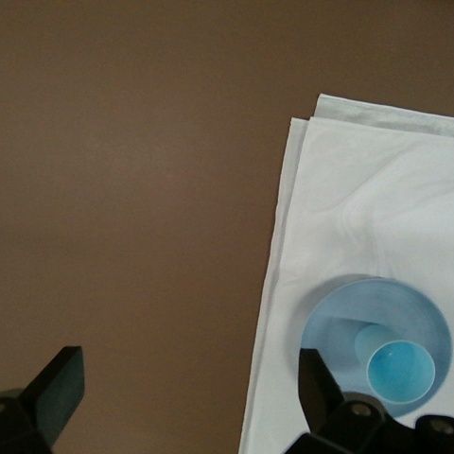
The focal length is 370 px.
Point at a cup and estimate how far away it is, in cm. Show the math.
Position in the image: (400, 368)
Edges: (376, 394), (405, 339)
Apparent size = √((405 - 376)² + (394 - 339)²) = 62 px
Real size ≈ 7.4 cm
Depth = focal length · real size / apparent size = 370 · 7.4 / 62 = 44.2 cm
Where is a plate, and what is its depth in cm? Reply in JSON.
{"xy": [339, 316], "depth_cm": 50.3}
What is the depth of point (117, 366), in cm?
54.1
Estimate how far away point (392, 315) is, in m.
0.497
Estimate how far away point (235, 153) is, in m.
0.499
